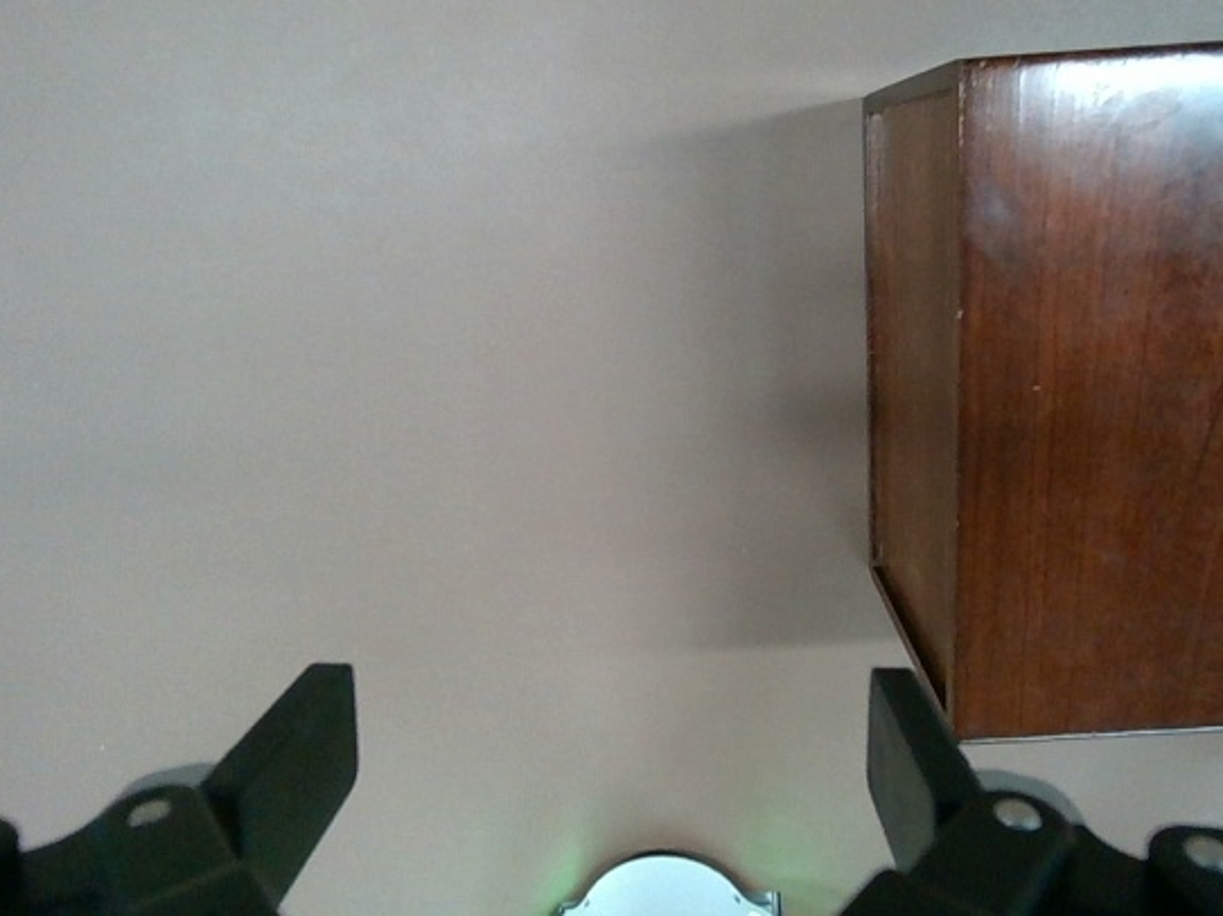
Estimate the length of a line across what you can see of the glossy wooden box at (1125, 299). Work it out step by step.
Real size ≈ 33.6 cm
Edge pixels: (1121, 52), (1133, 727)
Size in pixels = √((1133 - 1121)² + (727 - 52)²) = 675 px
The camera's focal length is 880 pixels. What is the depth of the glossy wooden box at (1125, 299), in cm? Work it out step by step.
Distance = focal length · real size / size in pixels = 880 · 33.6 / 675 = 43.8 cm
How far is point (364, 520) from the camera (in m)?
0.666
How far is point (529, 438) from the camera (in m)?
0.648
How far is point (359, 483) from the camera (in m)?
0.660
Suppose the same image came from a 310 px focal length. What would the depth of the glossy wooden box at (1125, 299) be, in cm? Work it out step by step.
Distance = focal length · real size / size in pixels = 310 · 33.6 / 675 = 15.4 cm
